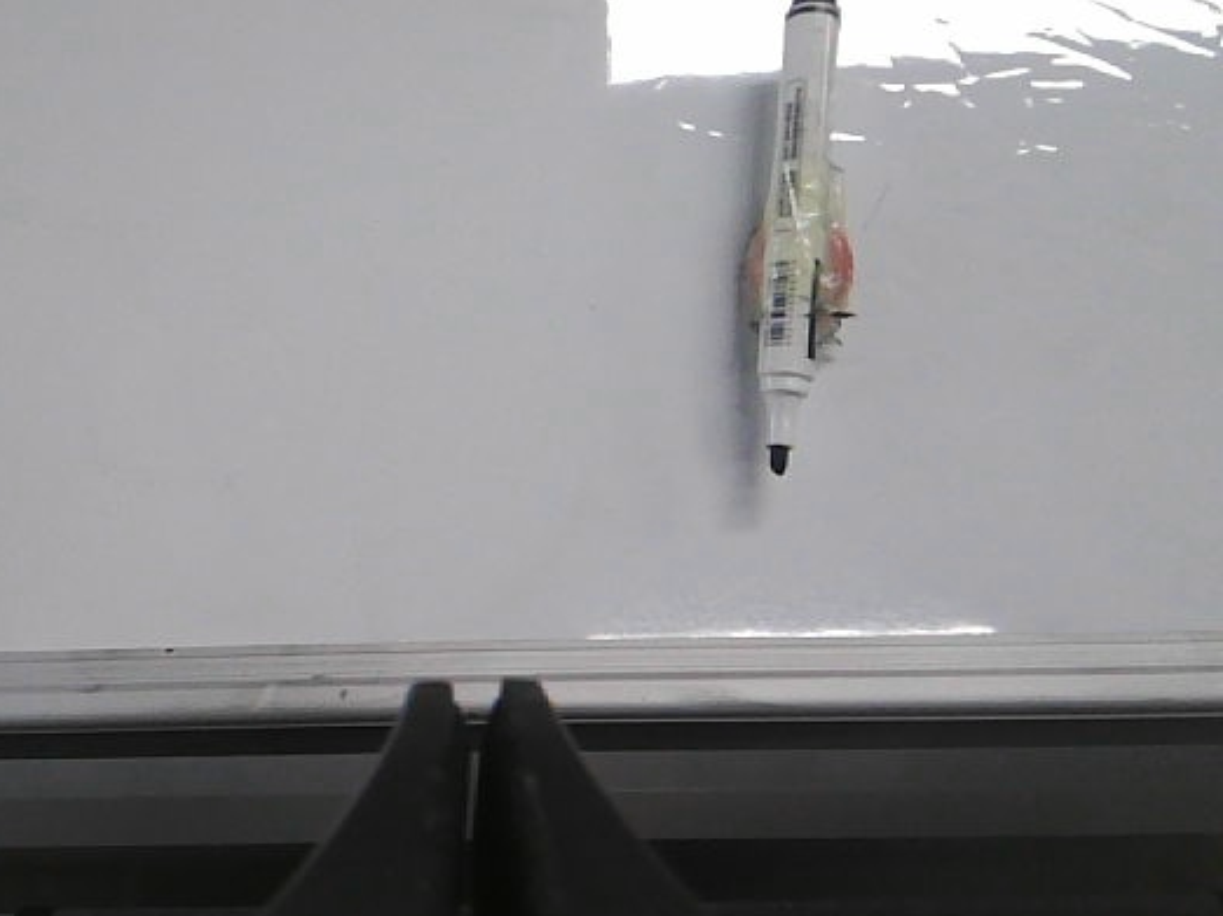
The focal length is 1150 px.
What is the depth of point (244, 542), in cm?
32.1
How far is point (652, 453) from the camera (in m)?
0.33
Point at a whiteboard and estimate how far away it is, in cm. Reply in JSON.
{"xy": [221, 284], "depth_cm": 33.7}
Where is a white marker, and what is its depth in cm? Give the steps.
Location: (797, 212)
Endpoints: (768, 231), (827, 234)
Span in the image = sqrt((827 - 768)^2 + (234 - 231)^2) = 59 px
Actual span ≈ 1.6 cm
Distance from the camera = focal length * actual span / span in the image = 1150 * 1.6 / 59 = 31.2 cm
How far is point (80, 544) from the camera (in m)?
0.32
